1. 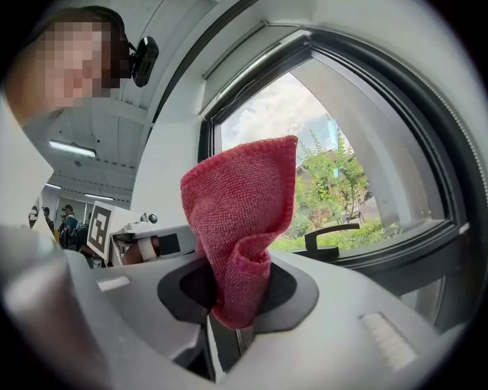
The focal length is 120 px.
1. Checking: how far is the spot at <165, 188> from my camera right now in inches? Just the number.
15.6
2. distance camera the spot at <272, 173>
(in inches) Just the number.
2.8
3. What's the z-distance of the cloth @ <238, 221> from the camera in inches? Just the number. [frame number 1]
2.6
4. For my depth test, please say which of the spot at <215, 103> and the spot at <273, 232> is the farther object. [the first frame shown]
spot at <215, 103>
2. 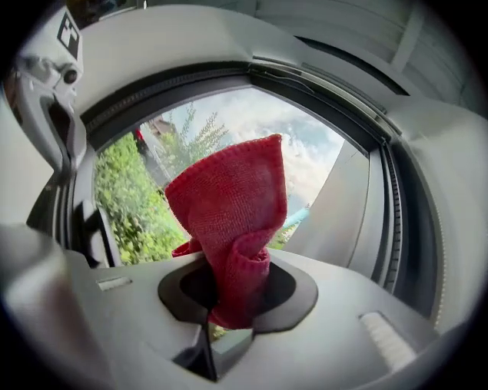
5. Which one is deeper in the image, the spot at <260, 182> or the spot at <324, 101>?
spot at <324, 101>
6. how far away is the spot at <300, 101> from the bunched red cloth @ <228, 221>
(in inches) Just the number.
23.2
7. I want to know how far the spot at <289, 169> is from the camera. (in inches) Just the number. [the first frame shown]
2.9
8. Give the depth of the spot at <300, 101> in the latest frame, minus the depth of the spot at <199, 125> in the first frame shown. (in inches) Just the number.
-8.4
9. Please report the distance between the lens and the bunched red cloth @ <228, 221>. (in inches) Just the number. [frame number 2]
2.6
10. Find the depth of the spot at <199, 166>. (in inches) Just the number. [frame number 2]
2.6
